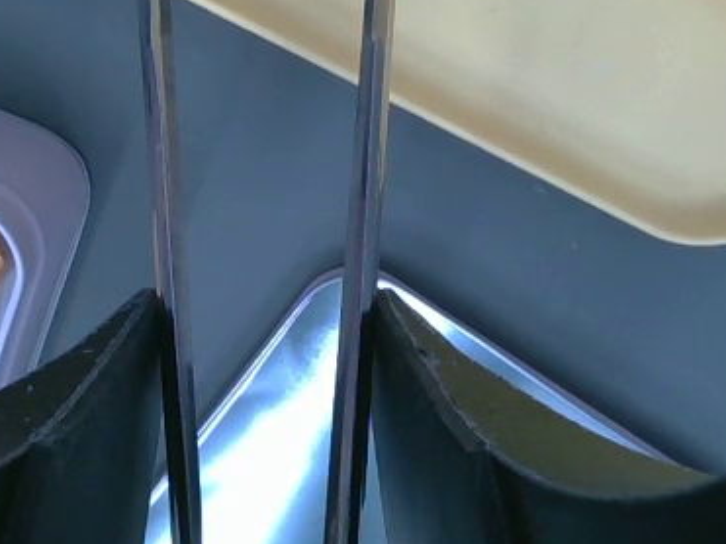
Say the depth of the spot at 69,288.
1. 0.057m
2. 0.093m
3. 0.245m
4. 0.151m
3

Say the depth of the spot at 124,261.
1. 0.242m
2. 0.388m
1

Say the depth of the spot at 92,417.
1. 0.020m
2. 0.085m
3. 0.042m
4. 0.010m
2

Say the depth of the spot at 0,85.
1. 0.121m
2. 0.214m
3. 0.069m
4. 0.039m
2

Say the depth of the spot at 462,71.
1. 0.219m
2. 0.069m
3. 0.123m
1

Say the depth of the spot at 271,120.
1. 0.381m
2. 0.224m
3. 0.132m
2

